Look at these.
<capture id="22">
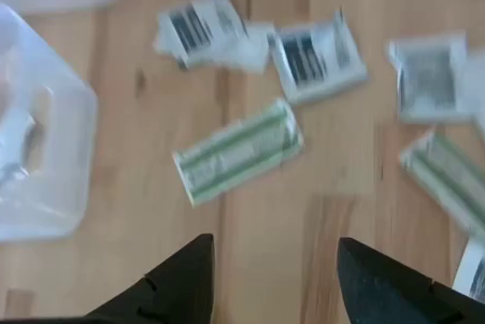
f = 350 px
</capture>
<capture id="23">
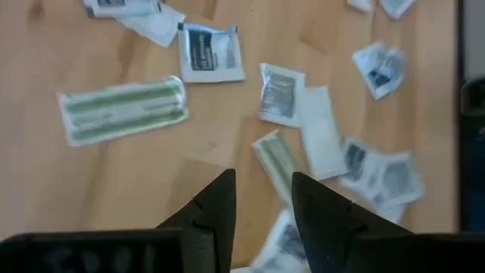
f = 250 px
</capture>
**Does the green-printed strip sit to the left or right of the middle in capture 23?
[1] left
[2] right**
1

